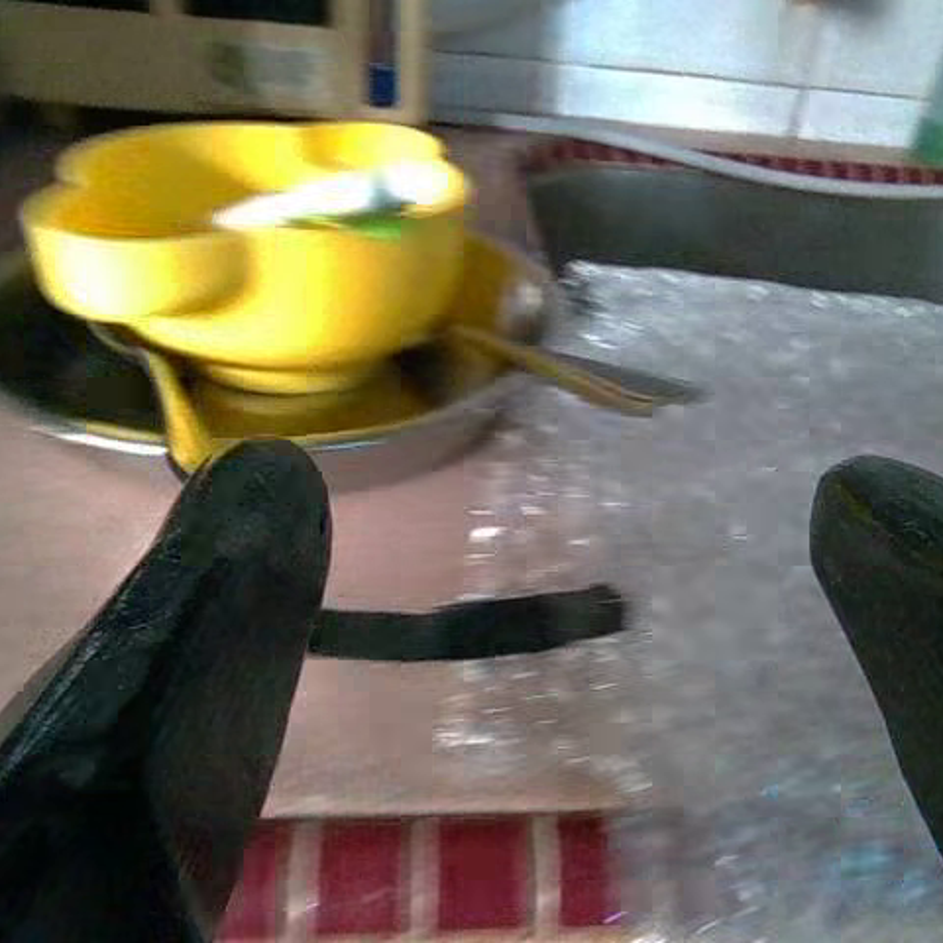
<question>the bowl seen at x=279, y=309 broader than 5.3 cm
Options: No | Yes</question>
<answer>Yes</answer>
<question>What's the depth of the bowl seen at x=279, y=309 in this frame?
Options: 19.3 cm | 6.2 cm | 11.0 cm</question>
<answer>19.3 cm</answer>
